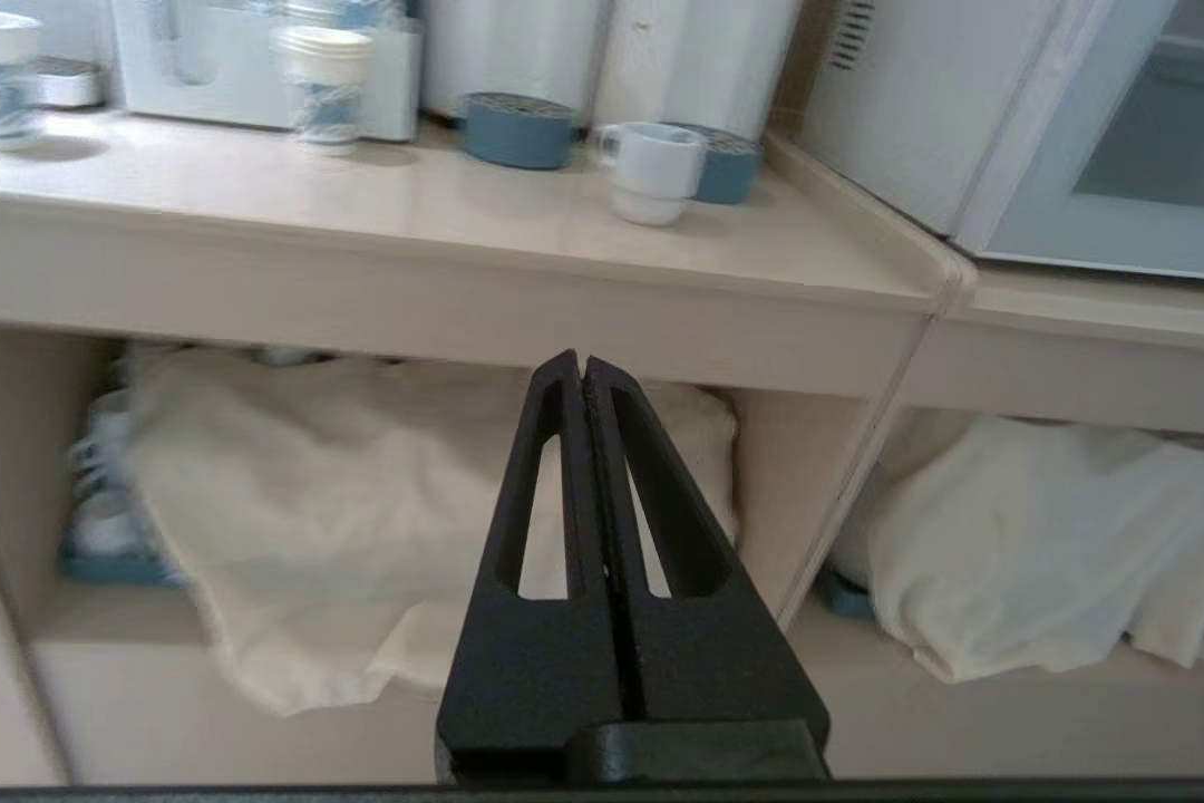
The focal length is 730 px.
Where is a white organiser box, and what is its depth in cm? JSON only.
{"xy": [198, 65], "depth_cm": 68.4}
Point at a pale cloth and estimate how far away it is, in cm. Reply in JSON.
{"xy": [318, 470], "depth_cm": 80.9}
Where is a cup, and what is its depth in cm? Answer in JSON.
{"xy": [649, 152], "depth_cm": 60.5}
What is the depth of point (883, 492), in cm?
90.1
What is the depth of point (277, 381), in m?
0.870
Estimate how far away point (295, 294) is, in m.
0.563
